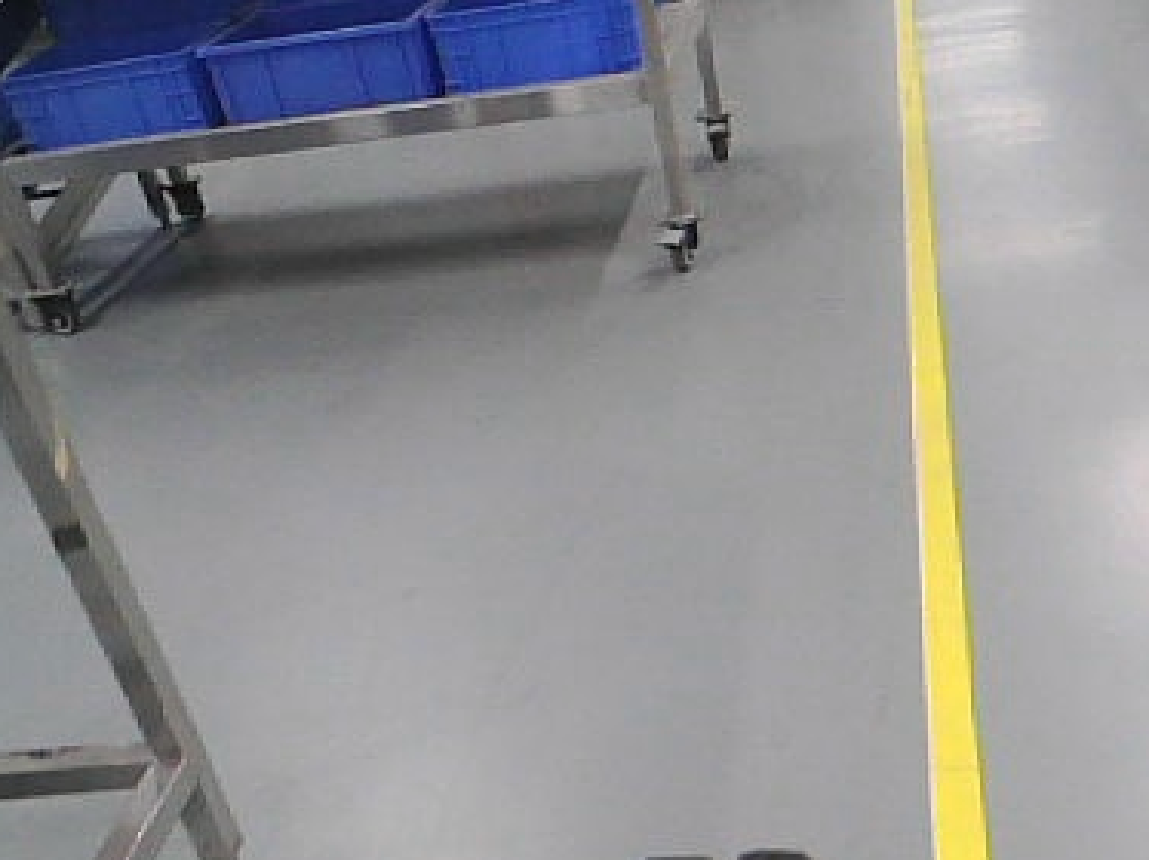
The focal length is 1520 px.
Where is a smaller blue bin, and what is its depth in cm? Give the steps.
Position in the image: (90, 90)
Edge pixels: (3, 102), (207, 75)
Size in the image = sqrt((207 - 3)**2 + (102 - 75)**2) = 206 px
True size ~ 45.1 cm
Depth = focal length * true size / size in the image = 1520 * 45.1 / 206 = 332.8 cm
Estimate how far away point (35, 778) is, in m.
1.616
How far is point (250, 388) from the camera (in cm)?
295.0
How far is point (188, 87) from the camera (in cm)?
311.6
